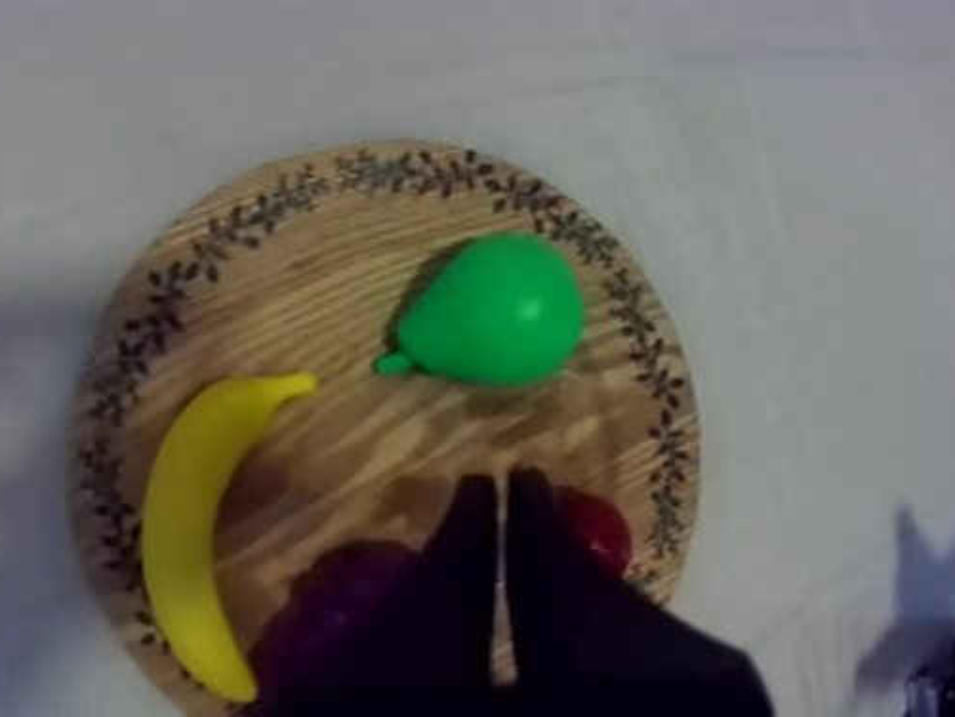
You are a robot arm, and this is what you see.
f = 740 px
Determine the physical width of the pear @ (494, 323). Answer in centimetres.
8
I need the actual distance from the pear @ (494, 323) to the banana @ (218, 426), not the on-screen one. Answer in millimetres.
130
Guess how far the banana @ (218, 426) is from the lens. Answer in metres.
0.30
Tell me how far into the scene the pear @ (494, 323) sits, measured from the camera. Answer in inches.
13
